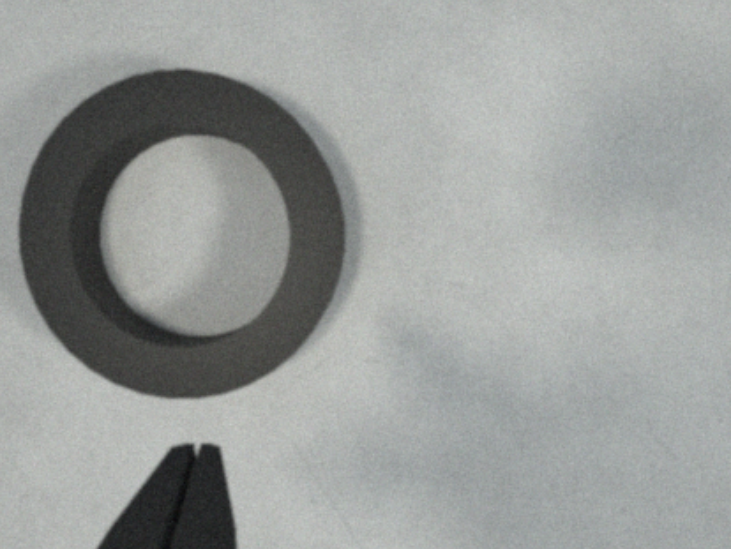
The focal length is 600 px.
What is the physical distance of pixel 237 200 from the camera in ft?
0.730

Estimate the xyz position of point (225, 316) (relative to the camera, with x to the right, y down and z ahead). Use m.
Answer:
(-0.054, 0.016, 0.225)

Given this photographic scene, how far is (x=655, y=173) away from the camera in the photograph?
0.222 m

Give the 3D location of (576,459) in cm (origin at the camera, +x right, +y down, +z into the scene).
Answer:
(7.8, 6.9, 22.9)

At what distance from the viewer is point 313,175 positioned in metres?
0.198

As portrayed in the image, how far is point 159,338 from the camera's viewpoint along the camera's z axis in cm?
21.1

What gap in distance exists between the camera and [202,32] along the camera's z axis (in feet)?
0.716

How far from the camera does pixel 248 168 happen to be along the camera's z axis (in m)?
0.222

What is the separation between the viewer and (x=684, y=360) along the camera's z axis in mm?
227

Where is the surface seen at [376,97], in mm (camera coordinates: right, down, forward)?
(4, -65, 220)

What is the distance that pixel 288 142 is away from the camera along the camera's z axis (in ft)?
0.647

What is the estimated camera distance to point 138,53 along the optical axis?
21.9cm
